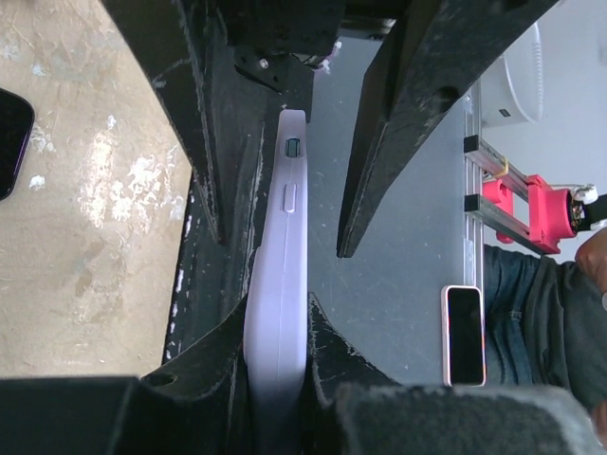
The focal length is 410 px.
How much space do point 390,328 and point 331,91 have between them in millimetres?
300

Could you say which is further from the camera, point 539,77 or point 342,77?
point 539,77

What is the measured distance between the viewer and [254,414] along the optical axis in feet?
0.263

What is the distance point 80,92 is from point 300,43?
0.214m

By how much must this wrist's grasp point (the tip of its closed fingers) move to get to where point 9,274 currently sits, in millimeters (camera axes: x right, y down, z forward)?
(-174, 3, 100)

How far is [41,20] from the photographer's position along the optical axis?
0.278 m

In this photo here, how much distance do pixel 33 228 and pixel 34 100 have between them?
86 millimetres

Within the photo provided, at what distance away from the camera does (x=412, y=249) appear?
1.875ft

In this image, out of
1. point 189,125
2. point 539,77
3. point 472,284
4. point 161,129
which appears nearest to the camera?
point 189,125

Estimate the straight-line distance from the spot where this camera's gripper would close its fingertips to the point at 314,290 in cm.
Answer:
28.4

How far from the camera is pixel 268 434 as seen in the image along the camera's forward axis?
0.263ft

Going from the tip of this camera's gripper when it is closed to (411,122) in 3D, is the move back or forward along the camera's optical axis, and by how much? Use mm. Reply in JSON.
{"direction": "back", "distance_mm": 33}

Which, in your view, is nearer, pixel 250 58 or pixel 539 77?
pixel 250 58

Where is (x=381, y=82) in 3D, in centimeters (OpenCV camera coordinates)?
(2.2, -4.1, 11.5)

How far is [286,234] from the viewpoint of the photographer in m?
0.110

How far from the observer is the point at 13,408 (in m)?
0.032

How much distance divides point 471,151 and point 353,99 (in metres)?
0.322

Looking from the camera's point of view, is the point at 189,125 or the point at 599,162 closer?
the point at 189,125

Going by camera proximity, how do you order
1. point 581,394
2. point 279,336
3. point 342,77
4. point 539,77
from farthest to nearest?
point 539,77 > point 581,394 > point 342,77 > point 279,336

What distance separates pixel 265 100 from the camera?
0.406 metres

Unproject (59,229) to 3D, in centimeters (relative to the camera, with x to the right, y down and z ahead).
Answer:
(-16.3, 0.2, 27.1)

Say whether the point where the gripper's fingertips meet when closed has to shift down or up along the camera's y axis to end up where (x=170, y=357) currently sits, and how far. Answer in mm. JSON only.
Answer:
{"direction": "down", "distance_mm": 75}

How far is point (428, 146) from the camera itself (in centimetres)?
63.6

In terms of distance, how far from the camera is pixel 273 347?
83mm

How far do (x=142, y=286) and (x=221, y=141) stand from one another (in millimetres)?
208

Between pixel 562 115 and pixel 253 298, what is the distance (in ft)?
7.901

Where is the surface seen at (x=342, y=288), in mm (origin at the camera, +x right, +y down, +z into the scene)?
(44, 69, 460)
